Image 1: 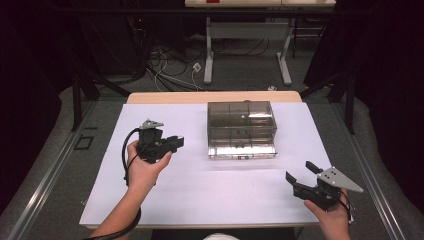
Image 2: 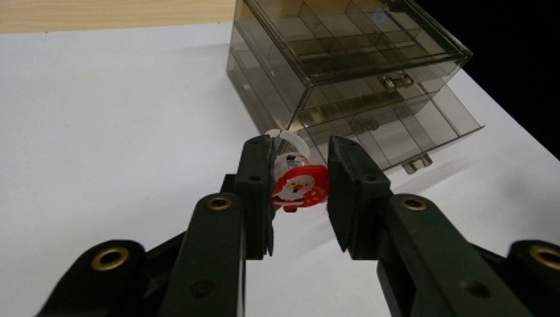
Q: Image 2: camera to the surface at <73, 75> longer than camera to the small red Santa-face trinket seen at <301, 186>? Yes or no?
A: yes
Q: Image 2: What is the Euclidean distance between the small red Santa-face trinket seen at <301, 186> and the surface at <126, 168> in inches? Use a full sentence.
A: A straight line from the small red Santa-face trinket seen at <301, 186> to the surface at <126, 168> would be 8.2 in long.
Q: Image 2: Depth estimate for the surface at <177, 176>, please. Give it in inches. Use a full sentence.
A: The distance between the camera and the surface at <177, 176> comes out to 10.3 in.
